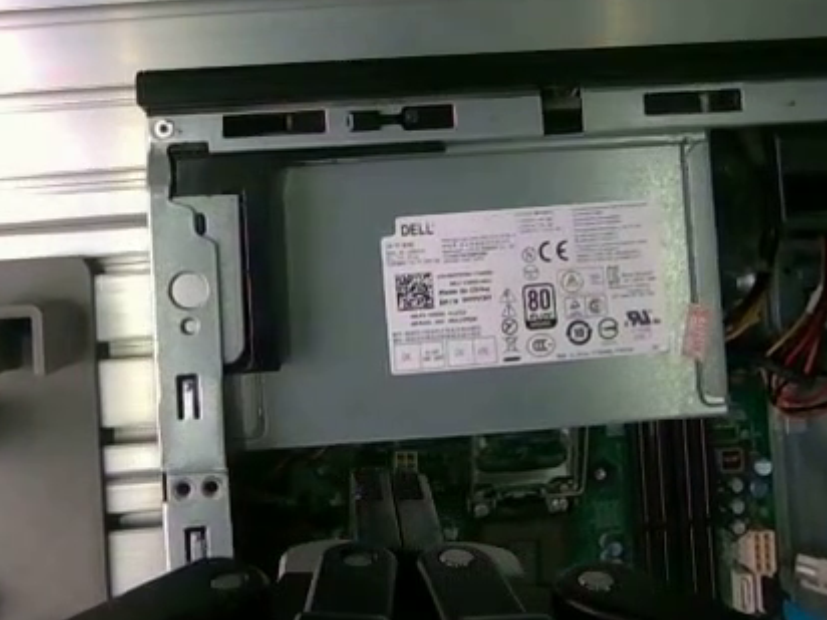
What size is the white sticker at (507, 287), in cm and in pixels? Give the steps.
Real size ≈ 7.6 cm
Edge pixels: (387, 298), (660, 274)
Size in the image = √((660 - 387)² + (298 - 274)²) = 274 px
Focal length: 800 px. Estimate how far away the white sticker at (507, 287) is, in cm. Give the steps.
Distance = focal length × real size / size in the image = 800 × 7.6 / 274 = 22.2 cm
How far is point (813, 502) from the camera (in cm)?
37.3
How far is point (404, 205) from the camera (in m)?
0.22
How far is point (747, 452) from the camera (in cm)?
35.7
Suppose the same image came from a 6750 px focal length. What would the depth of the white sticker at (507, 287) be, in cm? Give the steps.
Distance = focal length × real size / size in the image = 6750 × 7.6 / 274 = 187.2 cm
